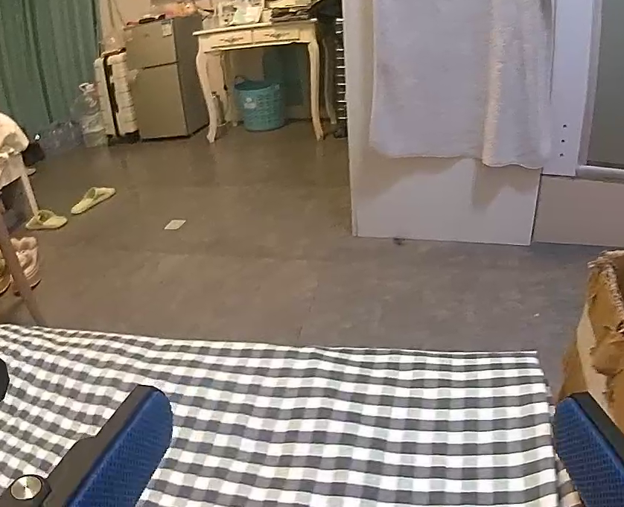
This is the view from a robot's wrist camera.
Depth reading at point (328, 496)?
0.25 m.
Estimate the distance from the camera to point (333, 359).
0.35 m.
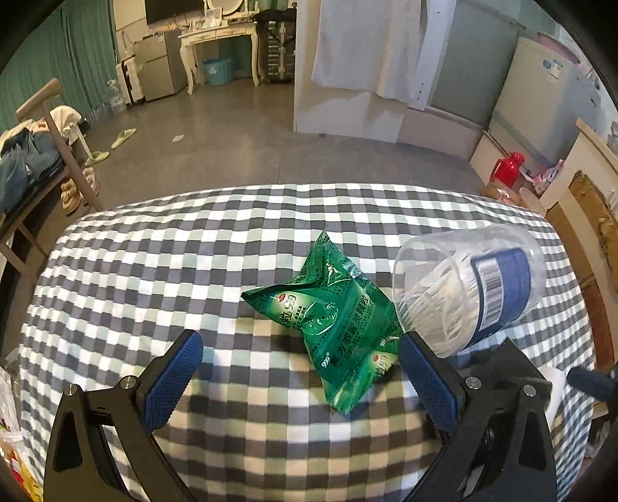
Depth reading at point (195, 129)?
1.27 m.
Estimate the distance from the camera to point (474, 111).
0.93 m.
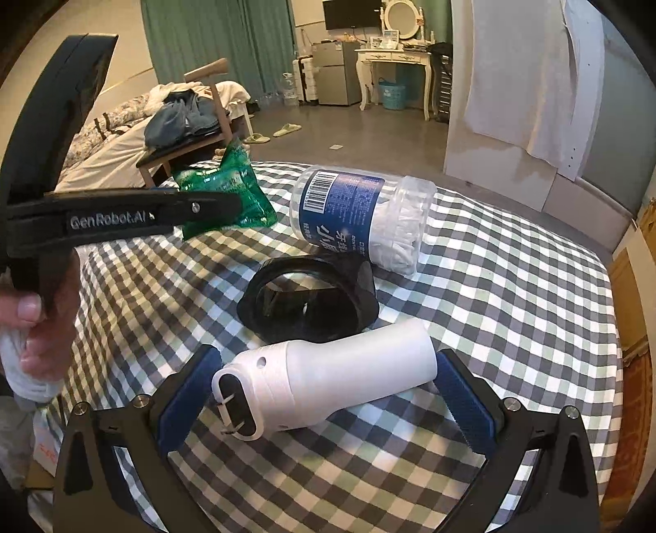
Depth reading at point (244, 428)?
0.09 m.
Estimate the distance from the camera to point (473, 288).
0.15 m.
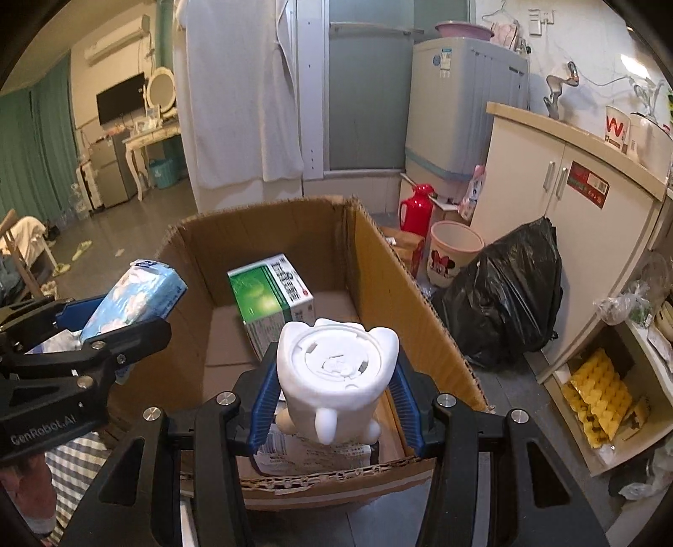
Depth reading at point (209, 165)?
1.10 m.
Estimate the distance from the camera to point (499, 223).
0.85 m.
